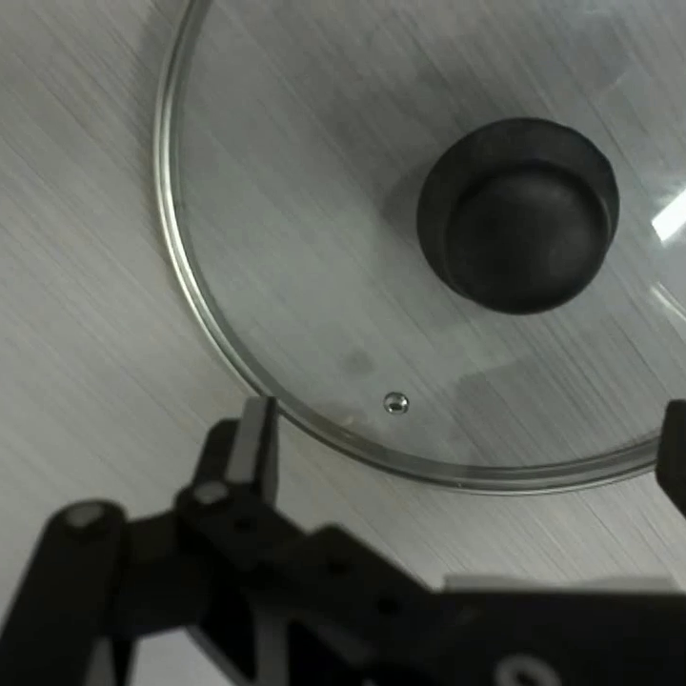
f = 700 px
The estimated width of the dark knob is 6cm.
The distance from the camera to the dark knob is 19cm.
